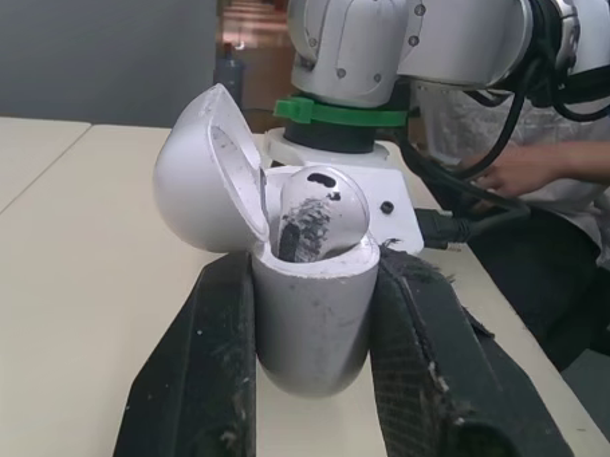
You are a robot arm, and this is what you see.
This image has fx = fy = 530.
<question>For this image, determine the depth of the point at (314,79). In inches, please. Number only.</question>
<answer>10.1</answer>
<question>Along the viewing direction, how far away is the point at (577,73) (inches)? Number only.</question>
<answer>12.4</answer>
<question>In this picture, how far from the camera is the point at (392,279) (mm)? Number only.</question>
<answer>80</answer>
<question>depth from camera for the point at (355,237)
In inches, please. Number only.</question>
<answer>3.3</answer>
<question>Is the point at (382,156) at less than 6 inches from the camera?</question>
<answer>no</answer>
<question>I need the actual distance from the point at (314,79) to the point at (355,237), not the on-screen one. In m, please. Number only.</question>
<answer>0.189</answer>
